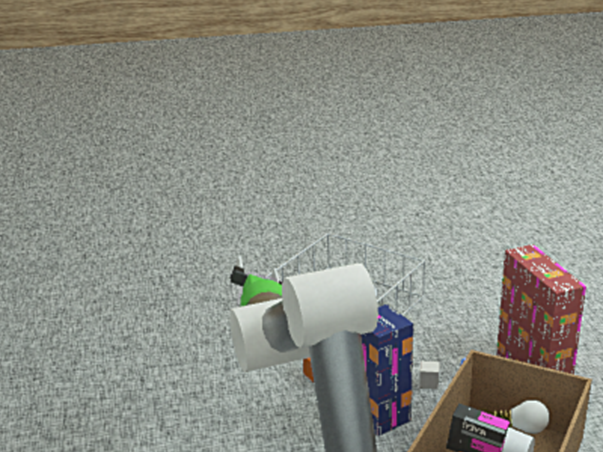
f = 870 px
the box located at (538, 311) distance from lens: 1.42 m.
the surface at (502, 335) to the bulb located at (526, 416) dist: 0.28 m.
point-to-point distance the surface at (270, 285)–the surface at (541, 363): 0.51 m.
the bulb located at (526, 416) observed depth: 1.29 m.
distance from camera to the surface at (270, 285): 1.24 m.
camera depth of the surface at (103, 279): 1.92 m.
